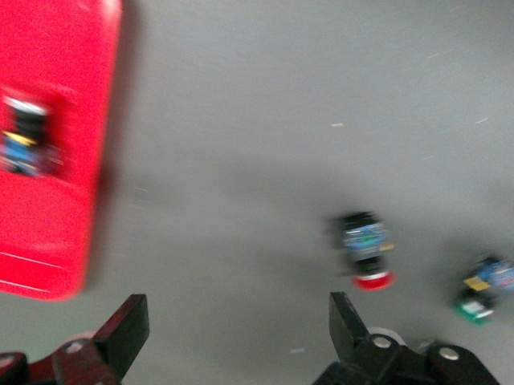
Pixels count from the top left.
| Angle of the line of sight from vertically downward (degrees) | 20 deg |
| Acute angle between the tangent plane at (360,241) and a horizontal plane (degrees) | 10 deg |
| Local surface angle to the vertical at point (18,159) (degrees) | 82 deg |
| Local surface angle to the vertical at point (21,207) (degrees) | 89 deg |
